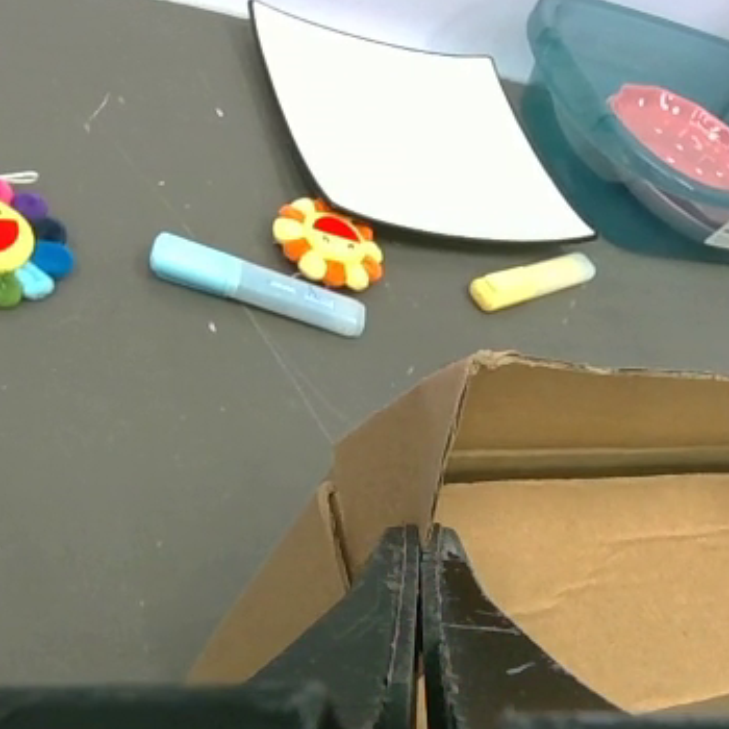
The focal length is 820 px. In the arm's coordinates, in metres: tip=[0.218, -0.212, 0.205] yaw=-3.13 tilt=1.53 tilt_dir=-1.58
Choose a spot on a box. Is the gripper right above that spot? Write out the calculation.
Box: at (713, 542)
Spot straight below the gripper: (421, 549)
Error right in the picture ≈ 0.096 m
Error up in the picture ≈ 0.038 m
Picture right, in the arm's axes = (cos(yaw), sin(yaw)) = (cos(-3.13), sin(-3.13)) = (-1.000, -0.012)
Picture up, in the arm's axes = (-sin(yaw), cos(yaw)) = (0.012, -1.000)
Move = error right * picture right + error up * picture up = 0.096 * (-1.000, -0.012) + 0.038 * (0.012, -1.000) = (-0.096, -0.039) m
Target = tip + move = (0.218, -0.212) + (-0.096, -0.039) = (0.122, -0.251) m
Distance to move = sqrt((-0.096)^2 + (-0.039)^2) = 0.104 m
Lined up (within 0.02 m)? 0.104 >= 0.02, so no
